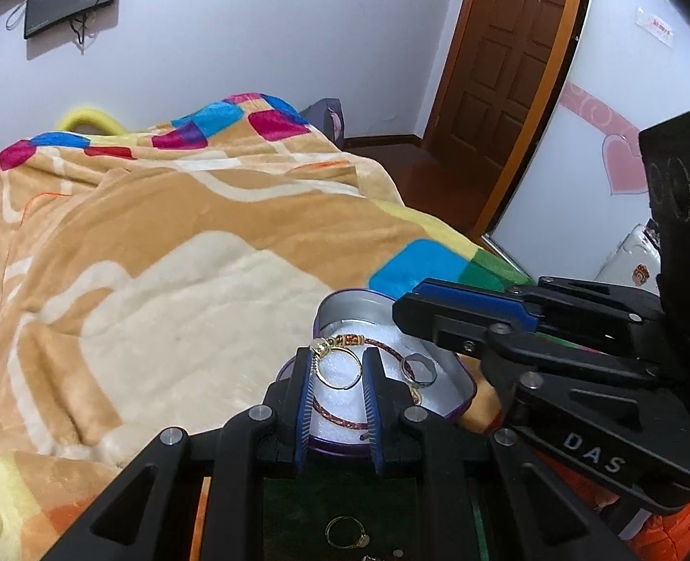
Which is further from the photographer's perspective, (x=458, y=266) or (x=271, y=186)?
(x=271, y=186)

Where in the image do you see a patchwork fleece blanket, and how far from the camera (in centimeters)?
(156, 272), 19.3 centimeters

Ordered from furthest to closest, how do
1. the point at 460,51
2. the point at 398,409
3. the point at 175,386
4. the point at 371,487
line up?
the point at 460,51, the point at 175,386, the point at 371,487, the point at 398,409

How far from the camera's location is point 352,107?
153.7cm

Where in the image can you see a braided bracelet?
(339, 421)

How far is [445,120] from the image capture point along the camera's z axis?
1.726 metres

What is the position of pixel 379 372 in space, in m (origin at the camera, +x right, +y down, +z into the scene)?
(0.012, 0.033, 0.104)

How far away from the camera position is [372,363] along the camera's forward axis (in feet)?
0.359

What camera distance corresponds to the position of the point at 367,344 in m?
0.165

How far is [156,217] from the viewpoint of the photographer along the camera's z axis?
0.697ft

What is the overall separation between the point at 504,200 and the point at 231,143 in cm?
100.7

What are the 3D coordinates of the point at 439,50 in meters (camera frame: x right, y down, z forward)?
(0.647, -1.553, 1.472)

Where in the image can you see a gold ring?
(337, 369)

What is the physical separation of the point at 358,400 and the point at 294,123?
1.989 ft

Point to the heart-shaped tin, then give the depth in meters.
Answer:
(339, 310), 0.177 meters

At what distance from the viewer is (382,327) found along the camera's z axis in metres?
0.179

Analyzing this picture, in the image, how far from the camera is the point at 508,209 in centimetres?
105.8

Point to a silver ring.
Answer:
(420, 369)

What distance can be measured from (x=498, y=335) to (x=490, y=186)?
189.4cm

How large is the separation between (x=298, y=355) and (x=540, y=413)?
0.288 ft

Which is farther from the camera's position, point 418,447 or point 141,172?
point 141,172

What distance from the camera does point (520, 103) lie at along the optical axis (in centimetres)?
124.4
